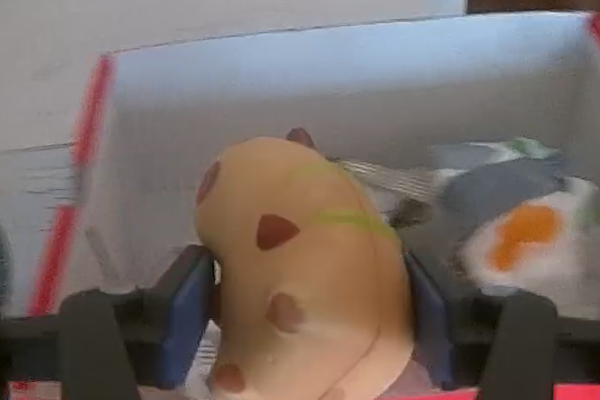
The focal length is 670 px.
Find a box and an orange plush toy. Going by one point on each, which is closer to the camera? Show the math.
Box: at (382, 94), depth ≈ 37.9 cm
Orange plush toy: at (317, 336), depth ≈ 11.3 cm
Depths: 11.3 < 37.9
Answer: orange plush toy
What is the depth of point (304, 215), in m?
0.129
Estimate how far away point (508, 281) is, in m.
0.266
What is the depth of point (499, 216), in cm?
28.6
